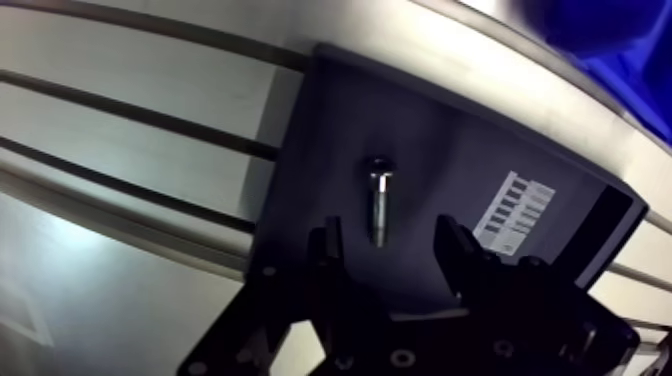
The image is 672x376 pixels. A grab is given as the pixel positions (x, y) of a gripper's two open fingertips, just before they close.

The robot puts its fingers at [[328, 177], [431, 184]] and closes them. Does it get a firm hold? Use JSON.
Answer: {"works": true}

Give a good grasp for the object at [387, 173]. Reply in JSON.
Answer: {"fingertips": [[337, 209], [419, 208]]}

